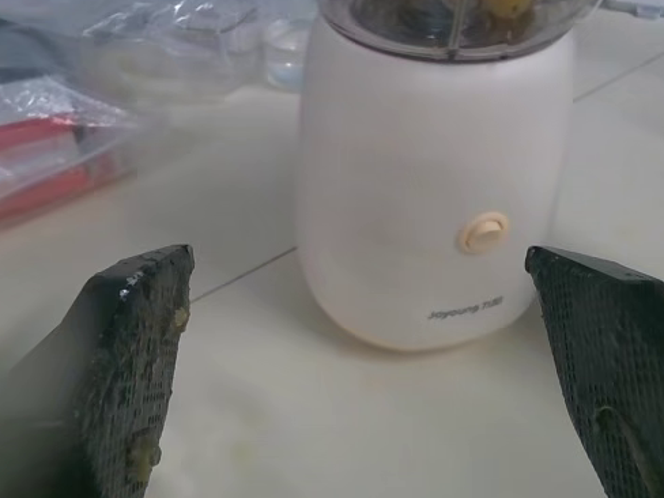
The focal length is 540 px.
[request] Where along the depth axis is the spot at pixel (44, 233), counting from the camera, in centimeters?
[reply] It's roughly 34.8 cm from the lens.
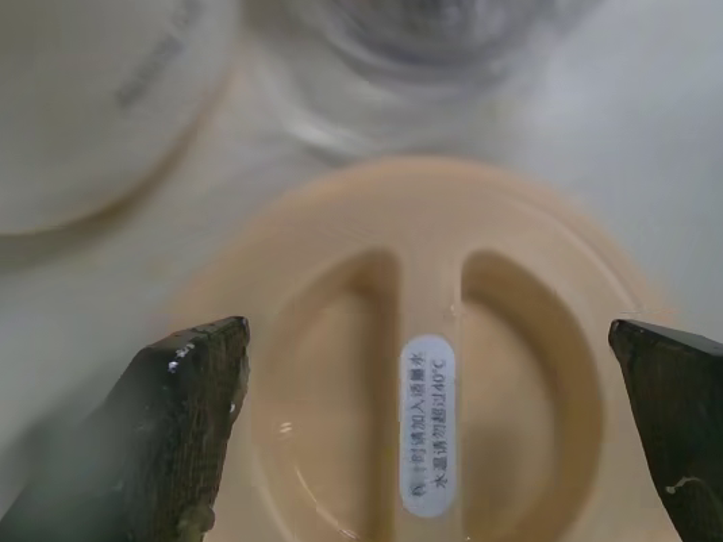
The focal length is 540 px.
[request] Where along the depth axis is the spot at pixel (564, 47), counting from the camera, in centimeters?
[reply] It's roughly 16.8 cm from the lens.
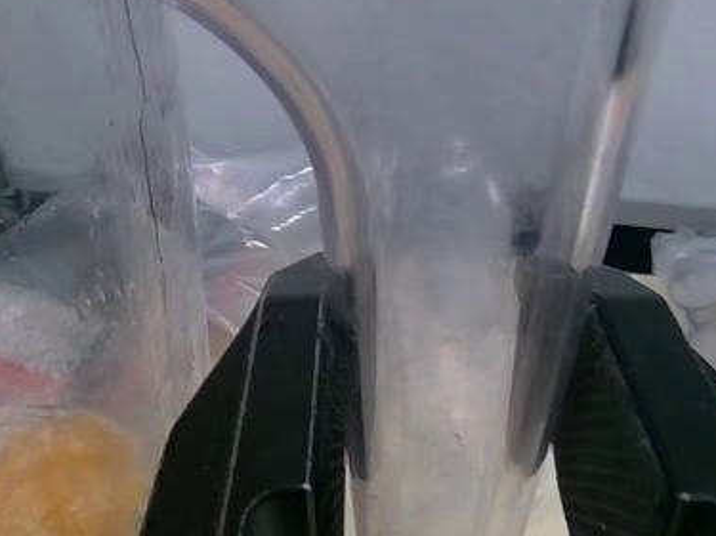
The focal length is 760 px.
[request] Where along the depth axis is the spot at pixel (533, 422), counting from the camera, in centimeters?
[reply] It's roughly 7.6 cm from the lens.
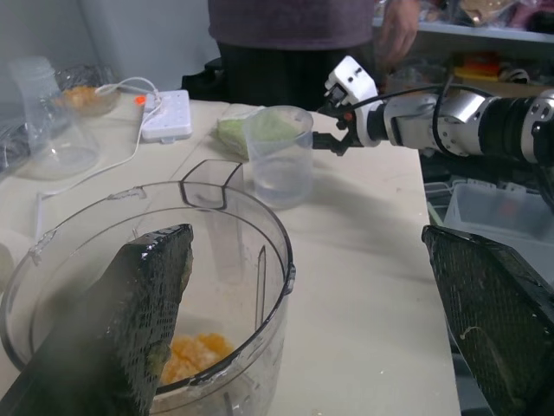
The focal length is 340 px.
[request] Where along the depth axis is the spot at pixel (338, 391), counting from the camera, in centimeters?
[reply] It's roughly 28.0 cm from the lens.
